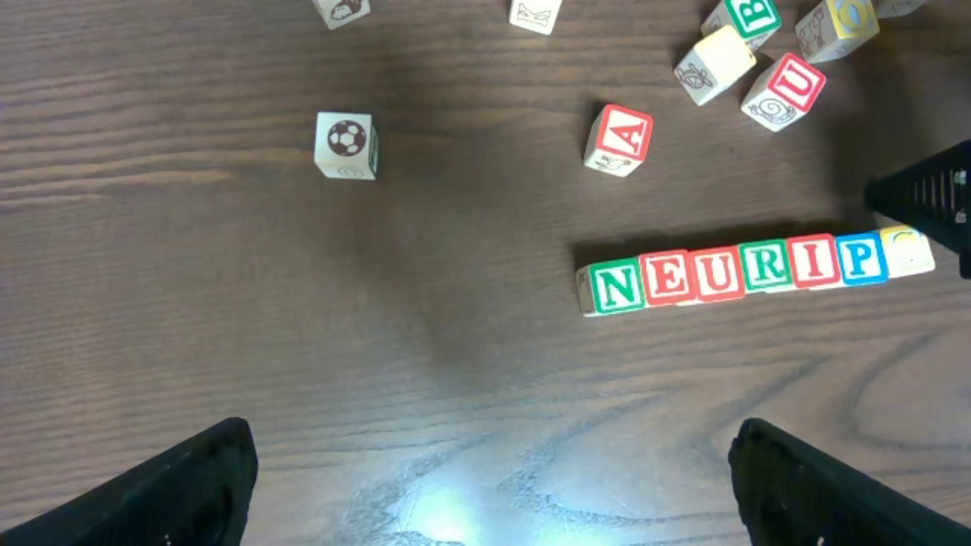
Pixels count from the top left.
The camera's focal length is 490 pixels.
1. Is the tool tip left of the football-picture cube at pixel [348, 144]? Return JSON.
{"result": false}
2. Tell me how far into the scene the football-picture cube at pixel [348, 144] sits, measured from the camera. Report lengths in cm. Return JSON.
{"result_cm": 27.3}
